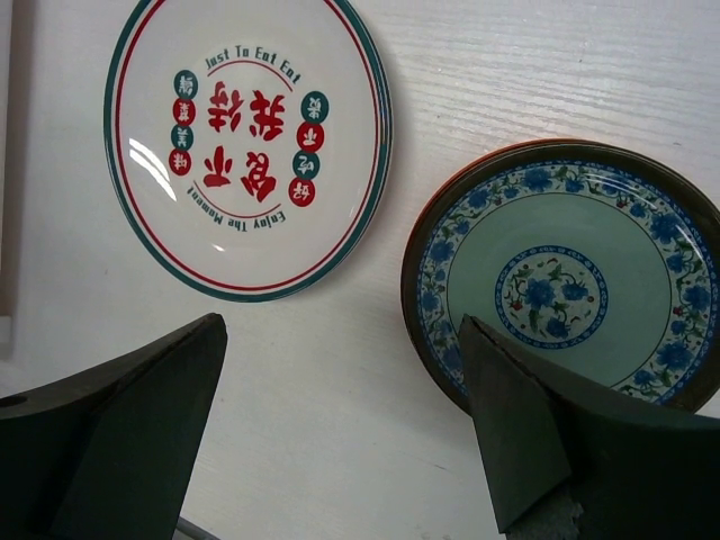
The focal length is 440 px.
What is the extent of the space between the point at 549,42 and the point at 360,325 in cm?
18.7

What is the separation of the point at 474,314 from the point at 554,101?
0.378 ft

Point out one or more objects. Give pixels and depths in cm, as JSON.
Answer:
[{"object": "blue-green patterned plate", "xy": [567, 281], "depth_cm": 21.9}]

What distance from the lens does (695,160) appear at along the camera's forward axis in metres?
0.201

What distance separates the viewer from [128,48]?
0.273 metres

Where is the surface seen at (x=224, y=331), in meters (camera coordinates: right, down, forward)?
(-0.047, 0.019, 0.152)

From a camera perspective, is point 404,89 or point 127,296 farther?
point 127,296

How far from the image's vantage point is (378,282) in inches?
10.75

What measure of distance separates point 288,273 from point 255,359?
87 millimetres

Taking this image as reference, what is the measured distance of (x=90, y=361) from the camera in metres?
0.392

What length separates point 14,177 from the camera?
37.9cm

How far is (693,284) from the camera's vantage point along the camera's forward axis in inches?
7.66

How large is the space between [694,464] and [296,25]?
27.3 cm

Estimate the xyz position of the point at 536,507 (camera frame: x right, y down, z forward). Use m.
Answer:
(0.035, 0.046, 0.087)

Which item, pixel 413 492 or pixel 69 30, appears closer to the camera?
pixel 413 492

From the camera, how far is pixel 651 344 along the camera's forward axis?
20.8cm

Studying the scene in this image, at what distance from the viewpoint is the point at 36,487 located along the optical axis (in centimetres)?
6.4

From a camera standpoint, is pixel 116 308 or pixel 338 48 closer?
pixel 338 48
